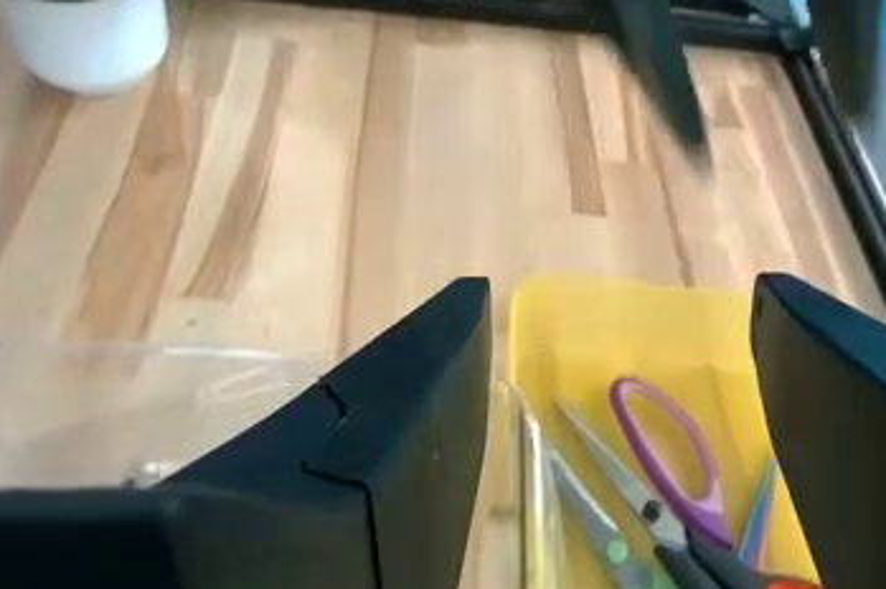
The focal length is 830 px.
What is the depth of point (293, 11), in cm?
64.7
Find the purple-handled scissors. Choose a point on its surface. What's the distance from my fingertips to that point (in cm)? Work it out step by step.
Where the fingertips would meet: at (643, 322), depth ≈ 10.9 cm
Purple-handled scissors: at (699, 511), depth ≈ 41.7 cm
Ahead = object depth - fingertip depth = 41.7 - 10.9 = 30.8 cm
Right of the fingertips ≈ 5.8 cm
Down from the fingertips ≈ 14.9 cm
Distance = √(ahead² + right² + down²) = √(30.8² + 5.8² + 14.9²) = 34.7 cm
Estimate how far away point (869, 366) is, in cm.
7.7
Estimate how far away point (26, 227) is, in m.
0.47
